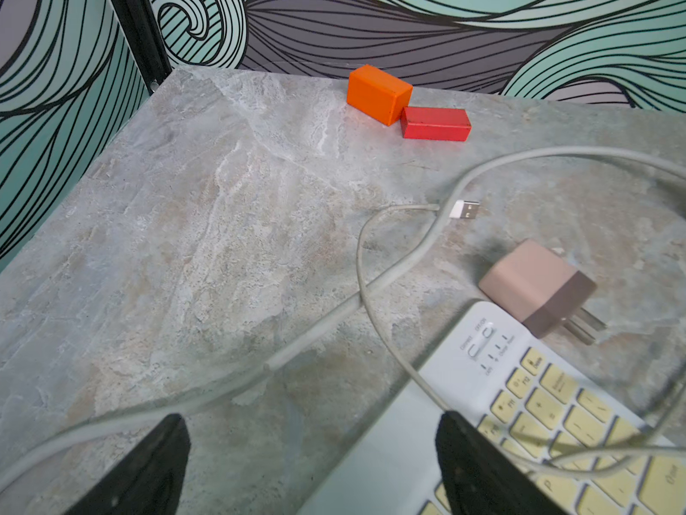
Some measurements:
how far is the hand from the yellow keyboard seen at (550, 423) at the finger tips
Answer in cm.
13.7 centimeters
